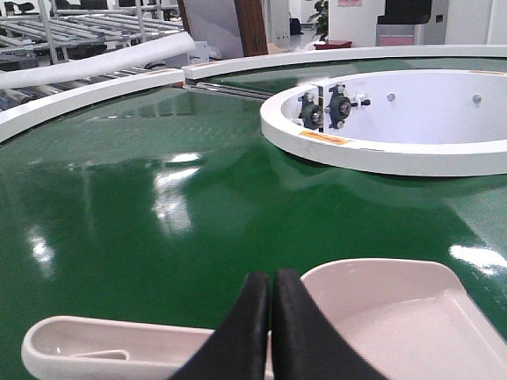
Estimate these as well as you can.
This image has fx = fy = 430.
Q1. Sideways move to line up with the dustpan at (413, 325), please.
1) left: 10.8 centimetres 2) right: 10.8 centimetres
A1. 2)

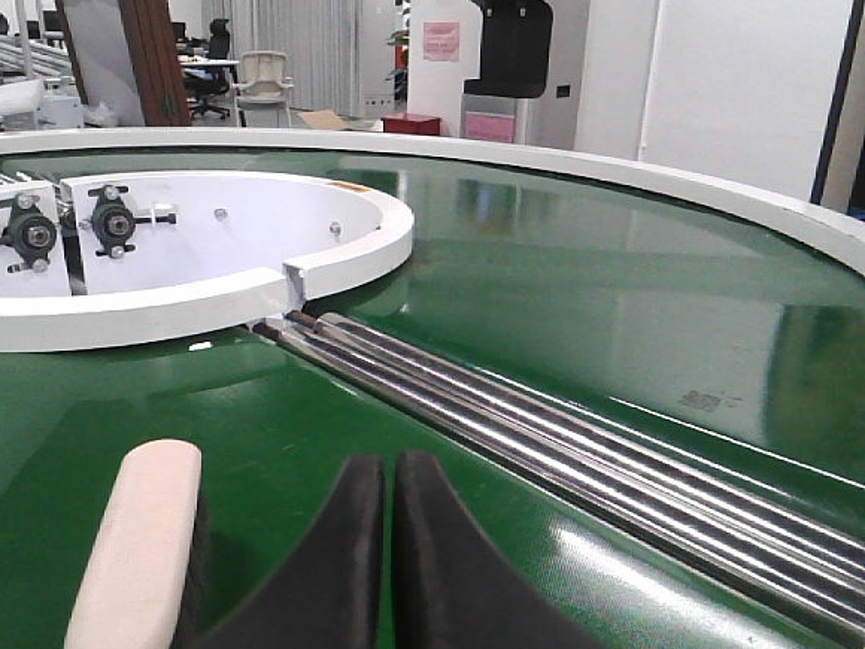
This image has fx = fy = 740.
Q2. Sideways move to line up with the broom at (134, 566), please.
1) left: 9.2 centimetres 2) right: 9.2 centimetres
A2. 1)

